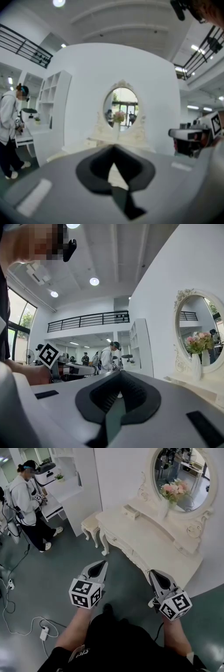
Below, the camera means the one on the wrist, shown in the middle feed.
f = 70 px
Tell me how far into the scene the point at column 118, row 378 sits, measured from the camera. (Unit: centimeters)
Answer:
About 9.5 cm from the camera.
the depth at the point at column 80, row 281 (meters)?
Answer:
Around 3.982 m.
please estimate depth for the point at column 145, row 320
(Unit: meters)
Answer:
Roughly 1.486 m from the viewpoint.
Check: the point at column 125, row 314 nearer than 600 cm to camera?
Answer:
Yes.
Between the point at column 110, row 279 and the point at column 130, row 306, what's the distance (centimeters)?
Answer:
Just about 285.5 cm.
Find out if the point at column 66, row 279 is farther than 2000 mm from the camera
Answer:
Yes.
